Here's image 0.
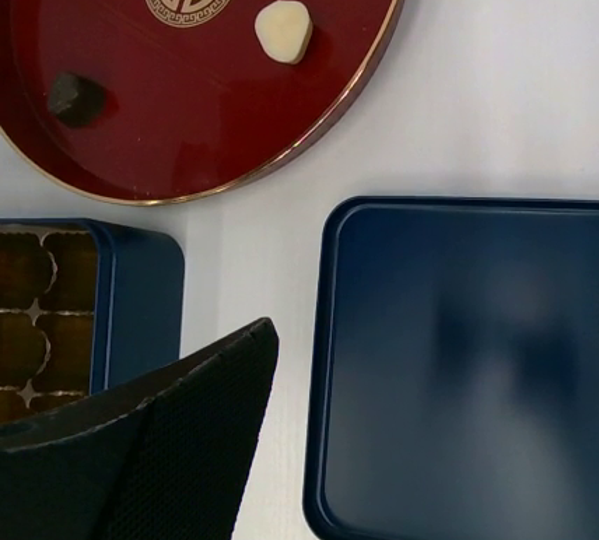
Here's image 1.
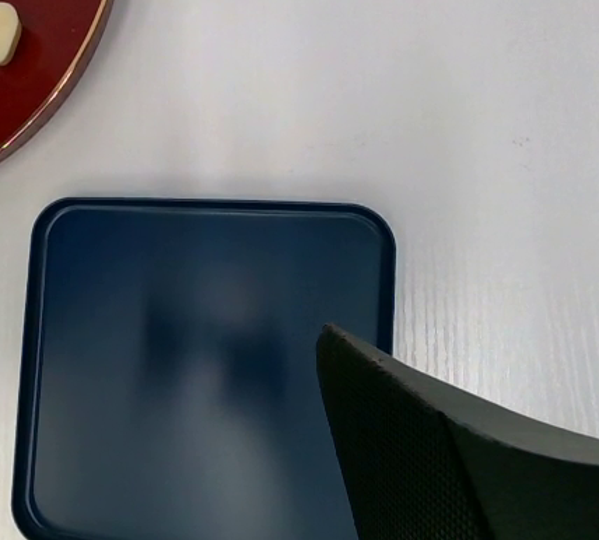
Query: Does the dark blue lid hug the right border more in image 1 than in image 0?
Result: no
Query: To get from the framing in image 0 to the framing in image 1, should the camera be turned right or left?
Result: right
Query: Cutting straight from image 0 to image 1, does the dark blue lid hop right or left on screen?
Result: left
